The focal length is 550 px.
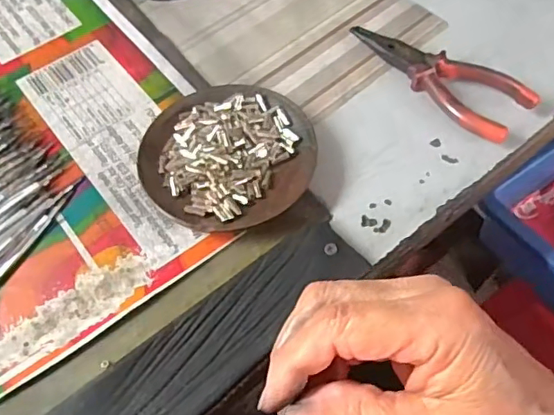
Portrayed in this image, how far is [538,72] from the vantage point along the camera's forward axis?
0.428 m

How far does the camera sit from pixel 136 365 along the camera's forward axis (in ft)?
0.985

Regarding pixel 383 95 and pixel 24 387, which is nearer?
pixel 24 387

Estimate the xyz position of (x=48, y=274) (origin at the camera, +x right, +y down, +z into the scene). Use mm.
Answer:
(-140, 41, 338)

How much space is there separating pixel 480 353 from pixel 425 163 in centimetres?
20.9

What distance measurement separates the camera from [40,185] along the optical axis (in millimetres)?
365

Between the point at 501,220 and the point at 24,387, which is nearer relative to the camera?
the point at 24,387

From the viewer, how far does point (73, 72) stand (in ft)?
1.399

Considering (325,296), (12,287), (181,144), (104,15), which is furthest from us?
(104,15)

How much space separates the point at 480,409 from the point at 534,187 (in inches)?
15.69

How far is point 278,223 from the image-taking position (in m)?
0.354

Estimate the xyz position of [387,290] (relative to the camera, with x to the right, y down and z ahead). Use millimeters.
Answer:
(43, 32, 216)

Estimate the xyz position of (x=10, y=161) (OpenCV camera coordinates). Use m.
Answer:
(-0.178, -0.031, 0.368)

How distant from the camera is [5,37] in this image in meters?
0.448

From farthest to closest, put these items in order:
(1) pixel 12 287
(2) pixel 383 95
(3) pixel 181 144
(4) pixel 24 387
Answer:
(2) pixel 383 95 > (3) pixel 181 144 > (1) pixel 12 287 > (4) pixel 24 387

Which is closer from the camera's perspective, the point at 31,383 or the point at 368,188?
the point at 31,383

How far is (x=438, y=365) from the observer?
0.190 meters

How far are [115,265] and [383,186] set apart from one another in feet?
0.596

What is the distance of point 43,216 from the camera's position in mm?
355

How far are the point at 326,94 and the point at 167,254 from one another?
0.557 ft

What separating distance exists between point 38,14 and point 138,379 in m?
0.327

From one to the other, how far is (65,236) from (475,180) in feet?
0.896

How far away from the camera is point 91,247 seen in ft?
1.137
